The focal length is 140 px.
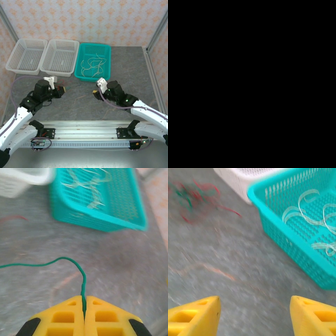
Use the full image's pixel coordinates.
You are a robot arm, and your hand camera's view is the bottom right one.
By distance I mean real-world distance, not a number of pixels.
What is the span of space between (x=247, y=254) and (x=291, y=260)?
95 millimetres

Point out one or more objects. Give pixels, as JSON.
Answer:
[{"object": "cream cables", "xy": [330, 217]}]

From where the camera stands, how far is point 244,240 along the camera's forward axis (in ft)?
1.025

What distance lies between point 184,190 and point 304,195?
1.089 feet

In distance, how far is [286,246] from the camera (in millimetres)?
265

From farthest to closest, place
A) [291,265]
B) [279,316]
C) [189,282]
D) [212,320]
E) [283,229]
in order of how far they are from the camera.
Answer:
[291,265]
[189,282]
[279,316]
[283,229]
[212,320]

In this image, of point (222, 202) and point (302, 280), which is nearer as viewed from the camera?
point (302, 280)

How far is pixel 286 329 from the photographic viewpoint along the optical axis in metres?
0.227

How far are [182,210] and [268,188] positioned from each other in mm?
225

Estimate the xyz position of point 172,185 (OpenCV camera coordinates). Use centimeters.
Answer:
(-23.2, -19.4, 39.7)

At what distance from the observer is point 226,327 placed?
22.5cm

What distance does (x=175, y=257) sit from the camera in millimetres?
284

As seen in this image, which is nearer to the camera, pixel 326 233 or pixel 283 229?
pixel 283 229

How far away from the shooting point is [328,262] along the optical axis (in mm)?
174

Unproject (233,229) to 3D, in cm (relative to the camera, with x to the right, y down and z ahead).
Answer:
(-4.5, -5.3, 32.7)

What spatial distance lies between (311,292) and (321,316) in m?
0.210

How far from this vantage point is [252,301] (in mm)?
247

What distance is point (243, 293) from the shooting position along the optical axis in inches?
10.01
